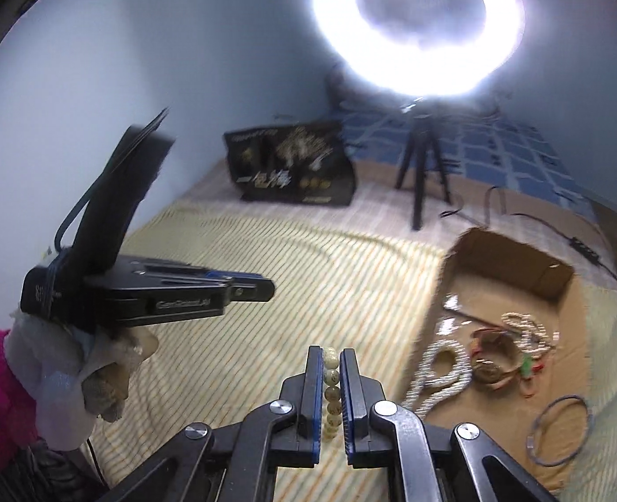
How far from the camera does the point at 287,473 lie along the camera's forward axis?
7.01 inches

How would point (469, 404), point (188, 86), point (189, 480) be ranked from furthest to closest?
point (188, 86)
point (469, 404)
point (189, 480)

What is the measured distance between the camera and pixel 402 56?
0.286m

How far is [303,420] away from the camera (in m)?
0.066

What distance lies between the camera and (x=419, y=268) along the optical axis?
330 mm

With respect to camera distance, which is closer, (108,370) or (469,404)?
(108,370)

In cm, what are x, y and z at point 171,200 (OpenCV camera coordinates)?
(-34.3, -13.4, 61.6)

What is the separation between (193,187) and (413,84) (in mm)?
559

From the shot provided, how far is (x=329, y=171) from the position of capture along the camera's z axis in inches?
17.31

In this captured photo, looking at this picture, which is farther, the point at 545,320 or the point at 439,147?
the point at 439,147

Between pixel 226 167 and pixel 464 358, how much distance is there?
695 millimetres

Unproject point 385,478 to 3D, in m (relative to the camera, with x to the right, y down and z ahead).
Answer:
(0.062, 0.187, 0.160)

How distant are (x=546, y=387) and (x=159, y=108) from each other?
0.827 meters

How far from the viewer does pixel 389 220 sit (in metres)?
0.424

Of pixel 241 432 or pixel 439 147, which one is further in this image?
pixel 439 147

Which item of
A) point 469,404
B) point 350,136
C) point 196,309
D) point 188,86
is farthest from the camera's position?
point 350,136

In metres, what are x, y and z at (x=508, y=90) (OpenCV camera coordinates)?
(0.736, -0.653, 0.697)

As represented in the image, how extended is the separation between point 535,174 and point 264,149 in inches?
28.57

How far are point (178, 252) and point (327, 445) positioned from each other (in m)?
0.383

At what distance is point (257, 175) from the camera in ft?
1.627

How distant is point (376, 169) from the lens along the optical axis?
0.568 metres

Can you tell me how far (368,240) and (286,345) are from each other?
19.0cm

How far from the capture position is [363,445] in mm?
56
